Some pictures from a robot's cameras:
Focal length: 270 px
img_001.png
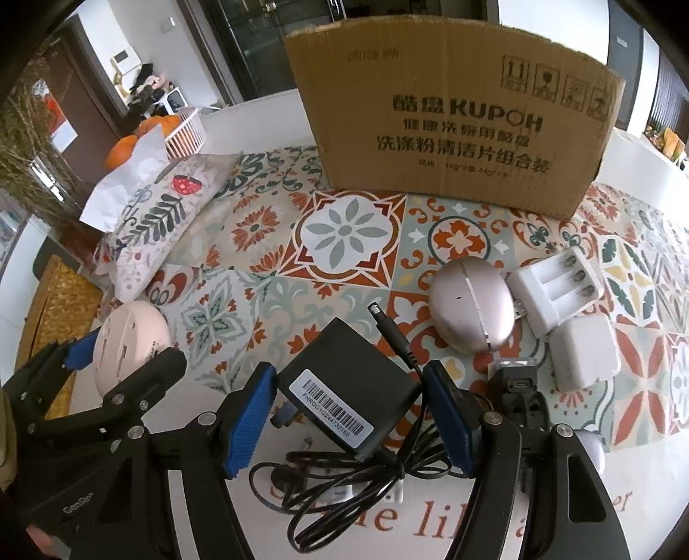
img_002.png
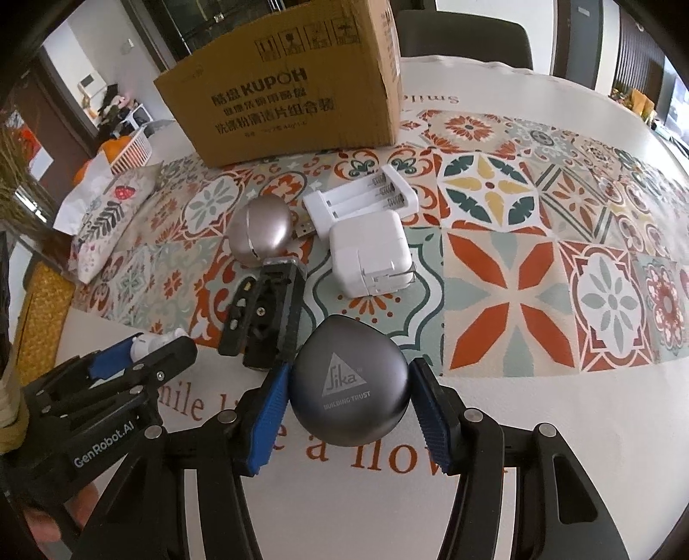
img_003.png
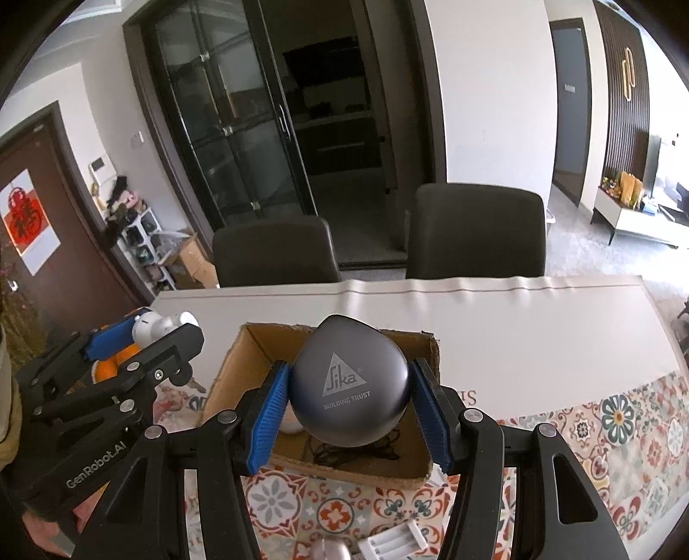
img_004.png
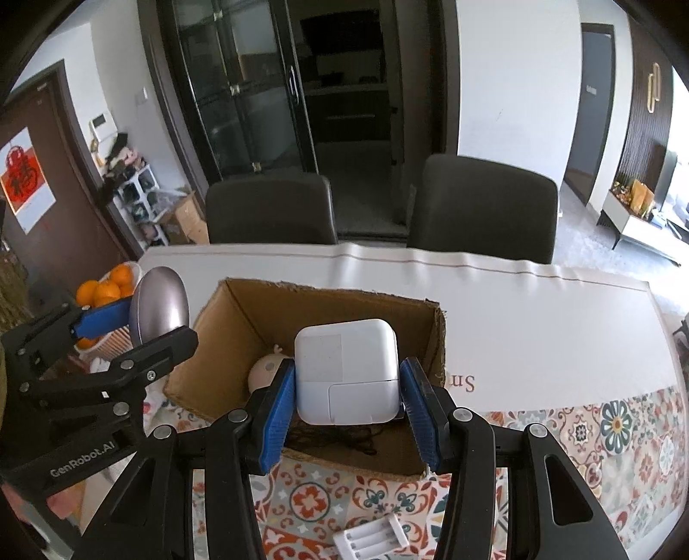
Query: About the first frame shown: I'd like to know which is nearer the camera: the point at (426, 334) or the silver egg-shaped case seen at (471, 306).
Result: the silver egg-shaped case seen at (471, 306)
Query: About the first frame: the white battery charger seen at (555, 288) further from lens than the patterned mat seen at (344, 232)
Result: no
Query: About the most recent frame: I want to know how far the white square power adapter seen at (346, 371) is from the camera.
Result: 10.3 cm
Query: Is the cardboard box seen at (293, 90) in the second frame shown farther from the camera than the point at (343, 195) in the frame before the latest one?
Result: no
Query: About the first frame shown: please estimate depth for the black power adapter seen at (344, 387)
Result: 9.8 cm
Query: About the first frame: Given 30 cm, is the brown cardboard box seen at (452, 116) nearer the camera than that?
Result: yes
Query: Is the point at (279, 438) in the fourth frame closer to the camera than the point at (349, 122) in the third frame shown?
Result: yes
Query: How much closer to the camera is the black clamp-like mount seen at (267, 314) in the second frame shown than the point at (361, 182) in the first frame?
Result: 8.3 cm
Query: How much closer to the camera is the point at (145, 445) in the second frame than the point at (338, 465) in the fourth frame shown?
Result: 9.4 cm
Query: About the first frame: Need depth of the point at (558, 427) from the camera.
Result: 5.9 cm
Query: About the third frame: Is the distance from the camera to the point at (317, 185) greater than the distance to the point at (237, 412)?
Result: yes
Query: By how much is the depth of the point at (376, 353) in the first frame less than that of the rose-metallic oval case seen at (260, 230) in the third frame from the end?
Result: 6.5 cm
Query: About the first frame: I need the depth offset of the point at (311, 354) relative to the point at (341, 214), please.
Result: -11.6 cm
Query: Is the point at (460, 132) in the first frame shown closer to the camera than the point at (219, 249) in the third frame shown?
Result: yes
